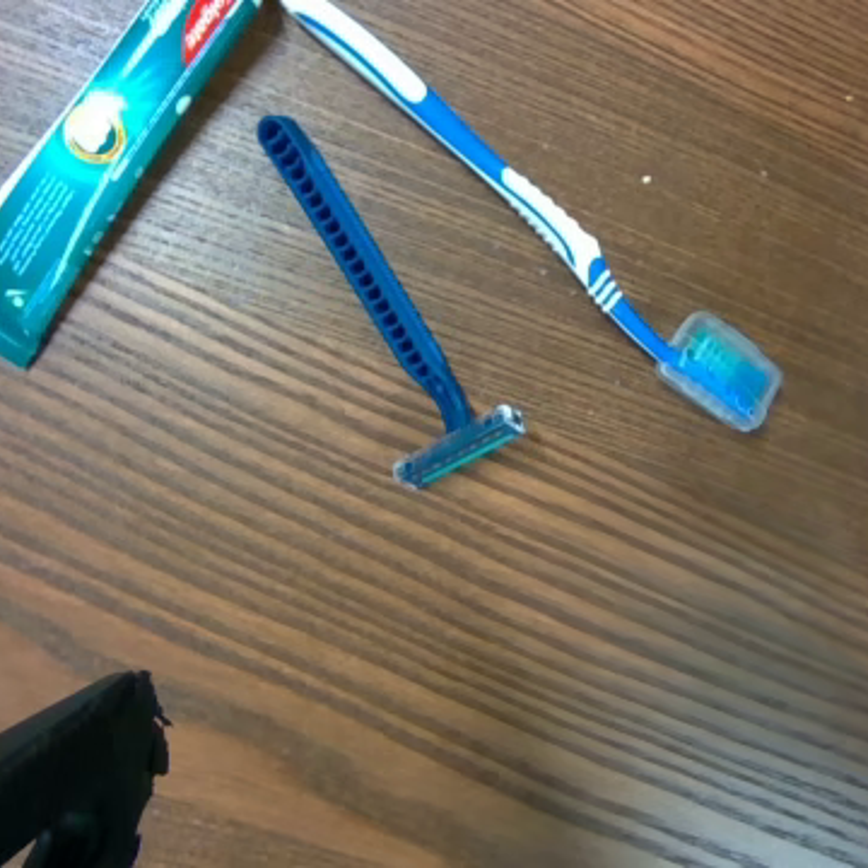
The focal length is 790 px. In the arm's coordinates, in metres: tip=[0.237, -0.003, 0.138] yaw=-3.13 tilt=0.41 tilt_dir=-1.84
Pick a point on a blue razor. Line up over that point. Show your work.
Blue razor: at (476, 435)
Spot straight below the gripper: (478, 511)
Error right in the picture ≈ -0.001 m
Error up in the picture ≈ 0.025 m
Picture right, in the arm's axes = (cos(yaw), sin(yaw)) = (cos(-3.13), sin(-3.13)) = (-1.000, -0.012)
Picture up, in the arm's axes = (-sin(yaw), cos(yaw)) = (0.012, -1.000)
Move = error right × picture right + error up × picture up = -0.001 × (-1.000, -0.012) + 0.025 × (0.012, -1.000) = (0.001, -0.025) m
Goal = tip + move = (0.237, -0.003) + (0.001, -0.025) = (0.238, -0.028) m
Distance to move = √(0.001² + (-0.025)²) = 0.025 m
Lined up before the move (within 0.02 m)? 0.025 ≥ 0.02, so no
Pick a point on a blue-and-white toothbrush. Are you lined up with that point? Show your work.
Blue-and-white toothbrush: at (717, 370)
Spot straight below the gripper: (478, 511)
Error right in the picture ≈ 0.073 m
Error up in the picture ≈ 0.045 m
Picture right, in the arm's axes = (cos(yaw), sin(yaw)) = (cos(-3.13), sin(-3.13)) = (-1.000, -0.012)
Picture up, in the arm's axes = (-sin(yaw), cos(yaw)) = (0.012, -1.000)
Move = error right × picture right + error up × picture up = 0.073 × (-1.000, -0.012) + 0.045 × (0.012, -1.000) = (-0.072, -0.046) m
Goal = tip + move = (0.237, -0.003) + (-0.072, -0.046) = (0.165, -0.049) m
Distance to move = √((-0.072)² + (-0.046)²) = 0.085 m
Lined up (within 0.02 m)? 0.085 ≥ 0.02, so no
